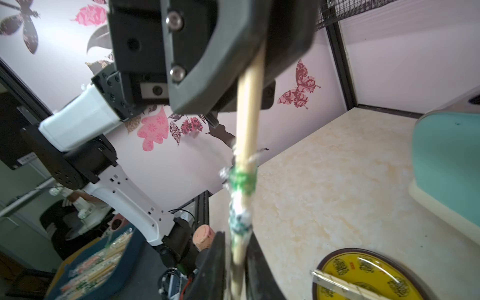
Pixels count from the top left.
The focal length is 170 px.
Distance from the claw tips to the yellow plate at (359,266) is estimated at 0.331 meters.
